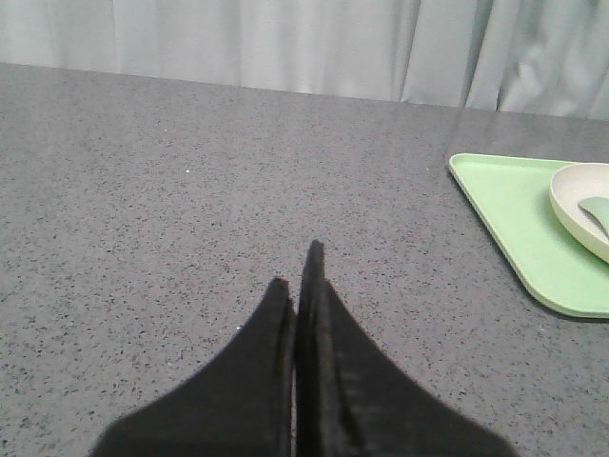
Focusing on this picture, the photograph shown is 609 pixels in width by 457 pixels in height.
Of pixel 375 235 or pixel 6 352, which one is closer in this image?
pixel 6 352

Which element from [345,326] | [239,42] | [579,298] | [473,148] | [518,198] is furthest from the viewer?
[239,42]

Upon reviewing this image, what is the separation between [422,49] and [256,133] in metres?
0.306

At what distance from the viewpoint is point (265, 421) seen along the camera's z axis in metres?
0.060

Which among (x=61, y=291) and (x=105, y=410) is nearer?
(x=105, y=410)

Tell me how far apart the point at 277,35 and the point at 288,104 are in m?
0.102

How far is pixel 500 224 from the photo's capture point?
1.552ft

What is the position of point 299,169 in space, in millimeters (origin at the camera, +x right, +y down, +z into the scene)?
(-7, -42, 528)

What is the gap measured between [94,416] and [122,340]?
54 millimetres

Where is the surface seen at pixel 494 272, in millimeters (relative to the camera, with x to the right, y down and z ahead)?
(165, 57, 411)

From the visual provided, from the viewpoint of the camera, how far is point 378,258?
40.9 cm

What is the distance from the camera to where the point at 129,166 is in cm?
49.1

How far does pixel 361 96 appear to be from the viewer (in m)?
0.753

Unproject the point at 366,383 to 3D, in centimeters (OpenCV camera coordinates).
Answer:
(1.0, 2.8, 7.3)

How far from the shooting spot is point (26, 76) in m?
0.660

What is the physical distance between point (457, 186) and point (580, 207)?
0.421 ft

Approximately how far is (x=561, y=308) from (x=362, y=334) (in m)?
0.344

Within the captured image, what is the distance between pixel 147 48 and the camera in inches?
27.28

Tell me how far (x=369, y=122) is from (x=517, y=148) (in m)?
0.206

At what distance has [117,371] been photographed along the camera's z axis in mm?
287

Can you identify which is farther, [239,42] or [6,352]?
[239,42]

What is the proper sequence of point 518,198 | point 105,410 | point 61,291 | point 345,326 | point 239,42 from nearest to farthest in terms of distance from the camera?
1. point 345,326
2. point 105,410
3. point 61,291
4. point 518,198
5. point 239,42

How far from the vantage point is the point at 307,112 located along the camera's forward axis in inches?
26.58
